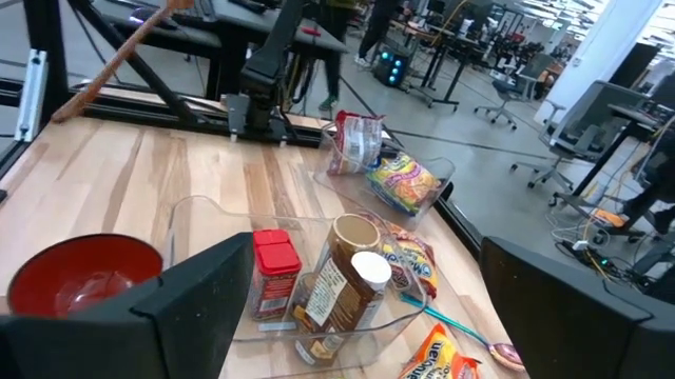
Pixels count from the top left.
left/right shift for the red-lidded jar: 3.0 inches left
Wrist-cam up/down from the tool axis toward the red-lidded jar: Down
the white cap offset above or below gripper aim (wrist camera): 5.8 inches down
